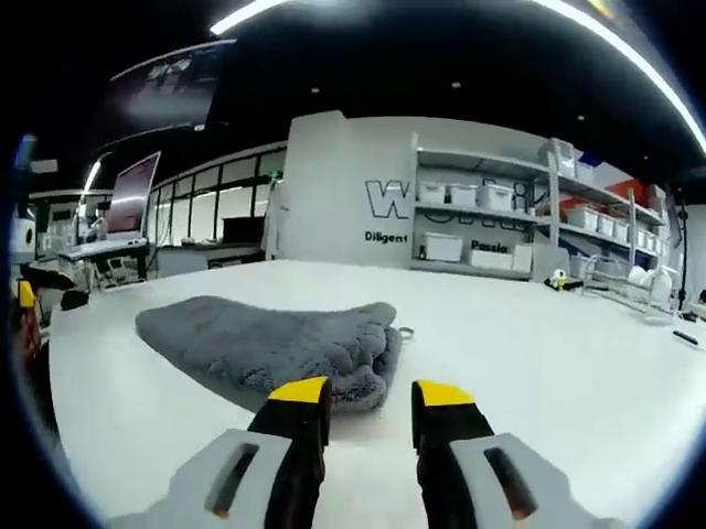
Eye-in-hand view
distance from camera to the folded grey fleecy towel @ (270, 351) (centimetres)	19
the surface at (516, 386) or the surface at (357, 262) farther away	surface at (357, 262)
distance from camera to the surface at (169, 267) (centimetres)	194
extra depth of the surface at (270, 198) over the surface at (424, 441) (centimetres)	255
